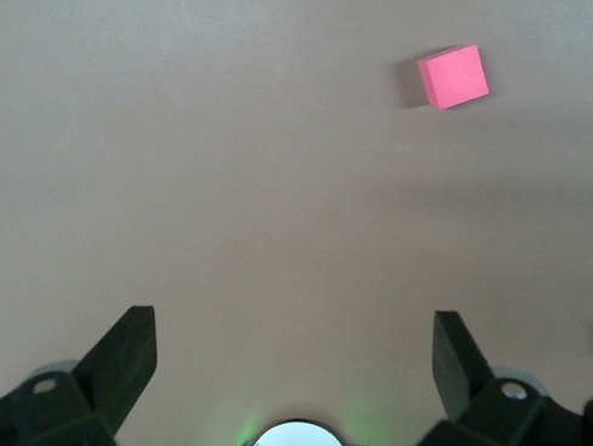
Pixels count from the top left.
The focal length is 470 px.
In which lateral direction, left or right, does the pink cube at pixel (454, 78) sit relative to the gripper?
right
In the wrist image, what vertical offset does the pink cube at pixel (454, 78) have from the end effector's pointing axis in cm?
up 11.9
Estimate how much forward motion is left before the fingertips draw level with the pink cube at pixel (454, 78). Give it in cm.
39.3
